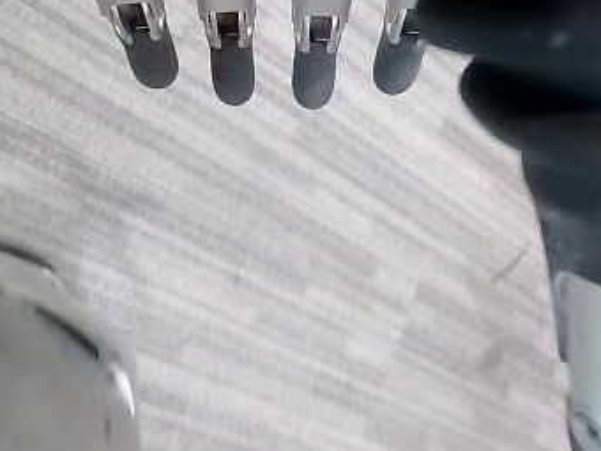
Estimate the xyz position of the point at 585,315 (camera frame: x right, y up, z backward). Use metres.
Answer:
(0.049, -0.015, -0.092)

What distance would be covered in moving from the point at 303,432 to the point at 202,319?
21.7 centimetres

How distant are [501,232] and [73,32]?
0.703 m

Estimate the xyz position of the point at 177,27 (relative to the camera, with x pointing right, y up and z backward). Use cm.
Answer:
(-14.6, 23.8, -64.0)

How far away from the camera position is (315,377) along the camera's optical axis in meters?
0.739

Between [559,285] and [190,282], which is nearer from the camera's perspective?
[559,285]

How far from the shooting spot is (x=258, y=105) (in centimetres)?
69.1

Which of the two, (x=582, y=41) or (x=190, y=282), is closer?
(x=582, y=41)

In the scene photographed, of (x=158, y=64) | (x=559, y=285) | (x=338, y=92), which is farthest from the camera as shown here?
(x=338, y=92)

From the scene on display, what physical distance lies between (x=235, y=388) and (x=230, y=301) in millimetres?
111

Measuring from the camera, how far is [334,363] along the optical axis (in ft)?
2.476

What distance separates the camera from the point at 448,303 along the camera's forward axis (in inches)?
33.58

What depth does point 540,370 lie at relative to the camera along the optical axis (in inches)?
37.50

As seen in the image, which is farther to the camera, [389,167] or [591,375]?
[389,167]

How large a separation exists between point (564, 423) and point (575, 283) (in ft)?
3.435

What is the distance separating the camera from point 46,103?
1.878ft

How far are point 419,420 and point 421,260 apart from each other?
0.243 meters

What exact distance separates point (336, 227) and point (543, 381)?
1.659ft

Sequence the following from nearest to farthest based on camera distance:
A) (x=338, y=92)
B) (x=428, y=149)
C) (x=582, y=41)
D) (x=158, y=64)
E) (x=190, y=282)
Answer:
(x=582, y=41), (x=158, y=64), (x=190, y=282), (x=338, y=92), (x=428, y=149)

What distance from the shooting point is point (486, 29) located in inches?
2.57

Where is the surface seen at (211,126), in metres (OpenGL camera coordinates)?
(-0.109, 0.123, -0.661)

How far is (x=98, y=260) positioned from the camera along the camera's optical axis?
60.2 centimetres

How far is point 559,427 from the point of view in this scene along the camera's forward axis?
975mm
